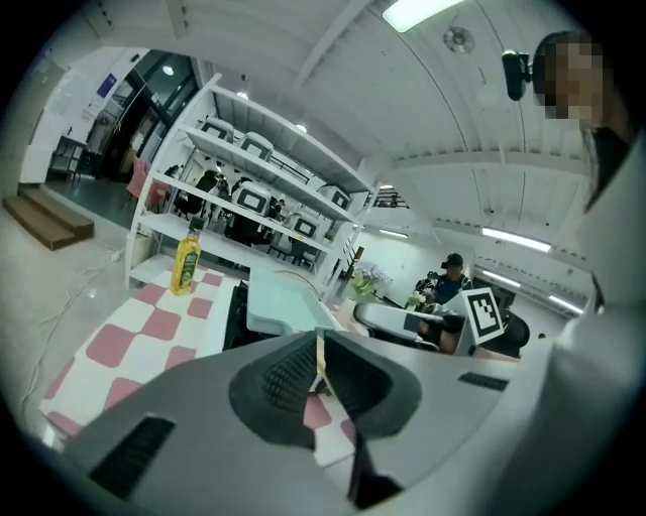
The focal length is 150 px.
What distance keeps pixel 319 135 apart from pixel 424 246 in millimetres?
4534

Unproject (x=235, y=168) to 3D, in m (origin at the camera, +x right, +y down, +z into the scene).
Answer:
(-0.967, -1.003, 1.428)

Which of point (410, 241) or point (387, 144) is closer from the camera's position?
point (387, 144)

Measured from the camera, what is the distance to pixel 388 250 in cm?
528.8

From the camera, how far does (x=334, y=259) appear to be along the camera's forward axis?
212.2 centimetres

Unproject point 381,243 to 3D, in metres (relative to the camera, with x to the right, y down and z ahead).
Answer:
(2.234, -0.566, 5.567)

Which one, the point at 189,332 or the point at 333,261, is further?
the point at 333,261

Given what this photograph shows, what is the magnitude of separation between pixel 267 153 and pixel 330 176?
84.4cm

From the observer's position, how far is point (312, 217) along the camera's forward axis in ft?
5.169

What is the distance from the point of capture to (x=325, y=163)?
1496 mm

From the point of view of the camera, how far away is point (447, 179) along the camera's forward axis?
6.329ft

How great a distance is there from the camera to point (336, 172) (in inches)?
62.96

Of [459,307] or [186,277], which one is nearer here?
[459,307]

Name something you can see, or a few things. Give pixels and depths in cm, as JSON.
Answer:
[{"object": "pan", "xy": [283, 302], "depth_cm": 34.0}]

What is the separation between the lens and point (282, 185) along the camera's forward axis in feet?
4.921

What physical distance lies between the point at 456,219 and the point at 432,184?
47.30 inches

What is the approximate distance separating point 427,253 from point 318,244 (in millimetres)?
4237

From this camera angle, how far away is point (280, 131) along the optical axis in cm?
118.2
